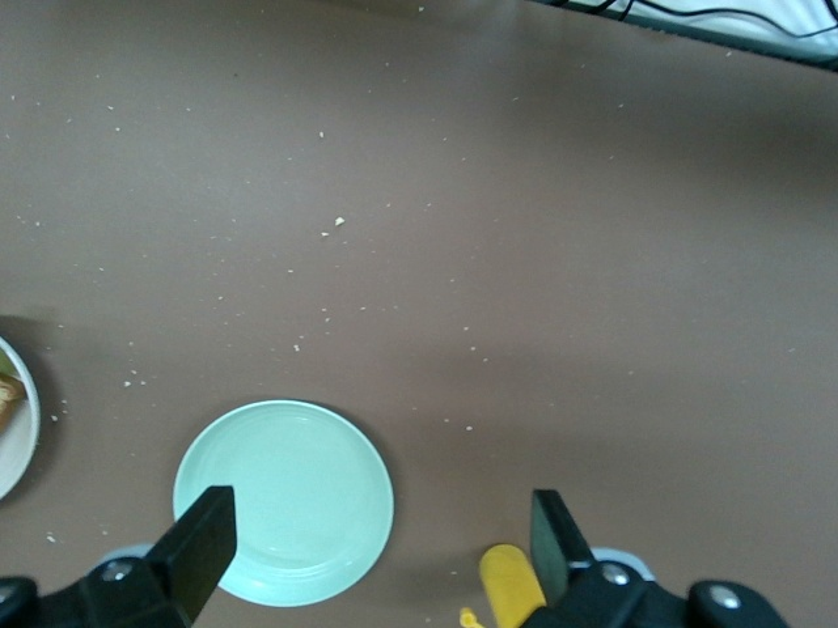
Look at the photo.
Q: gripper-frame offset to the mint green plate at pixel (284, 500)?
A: Left: 4.6 in, down: 6.0 in and forward: 12.0 in.
